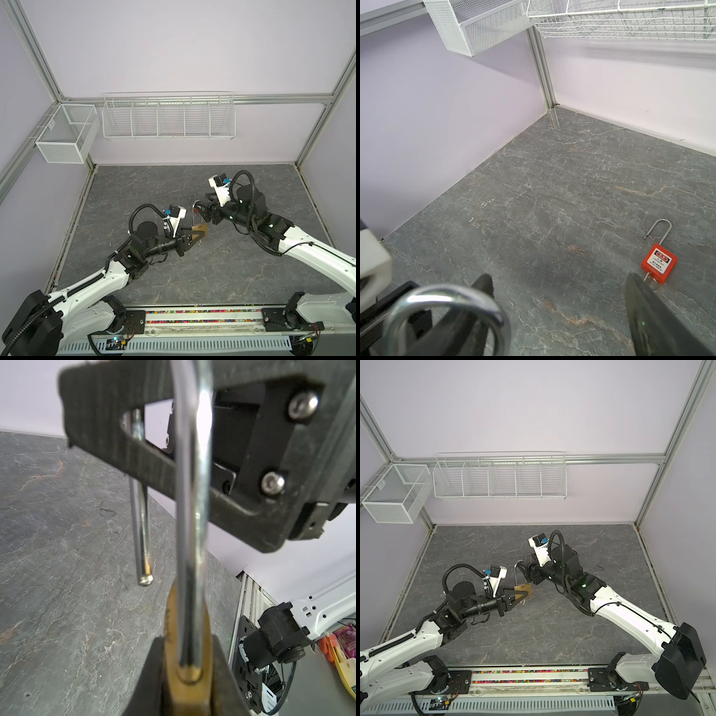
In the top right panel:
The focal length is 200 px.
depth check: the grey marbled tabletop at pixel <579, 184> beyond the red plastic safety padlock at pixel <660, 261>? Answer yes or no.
yes
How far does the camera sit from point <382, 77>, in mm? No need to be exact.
about 499 mm
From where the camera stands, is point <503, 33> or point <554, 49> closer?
point <503, 33>
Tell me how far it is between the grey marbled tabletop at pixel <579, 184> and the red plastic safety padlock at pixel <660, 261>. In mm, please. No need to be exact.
about 234 mm
